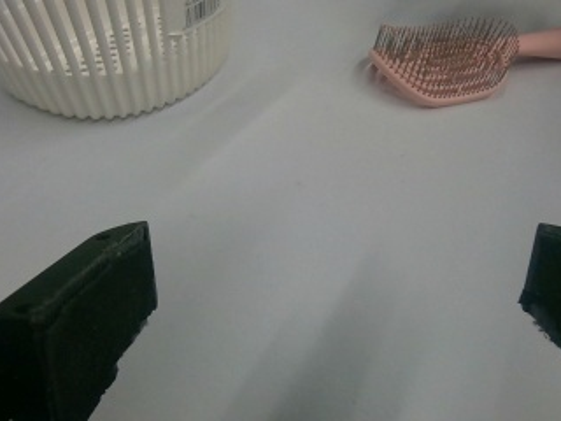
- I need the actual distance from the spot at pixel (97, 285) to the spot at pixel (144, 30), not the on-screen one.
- A string stretched from the spot at pixel (97, 285) to the spot at pixel (144, 30) would measure 164 millimetres.
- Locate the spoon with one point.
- I can't answer that: there isn't a spoon in the photo.
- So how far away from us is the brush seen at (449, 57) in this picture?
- The distance from the camera to the brush seen at (449, 57) comes out to 295 millimetres.
